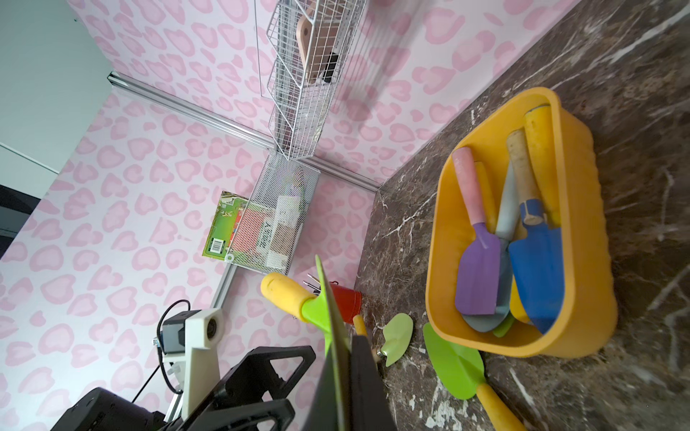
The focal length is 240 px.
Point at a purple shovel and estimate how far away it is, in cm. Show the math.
Location: (480, 261)
Edges: (475, 170), (479, 314)
Apparent size = √((479 − 475)² + (314 − 170)²) = 144 px
True size ≈ 16.5 cm
Distance = focal length × true size / apparent size = 240 × 16.5 / 144 = 27.5 cm
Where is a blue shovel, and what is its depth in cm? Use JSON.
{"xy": [535, 252], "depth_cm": 22.8}
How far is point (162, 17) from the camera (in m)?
0.553
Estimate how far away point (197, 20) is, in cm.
53.5
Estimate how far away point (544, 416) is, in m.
0.205
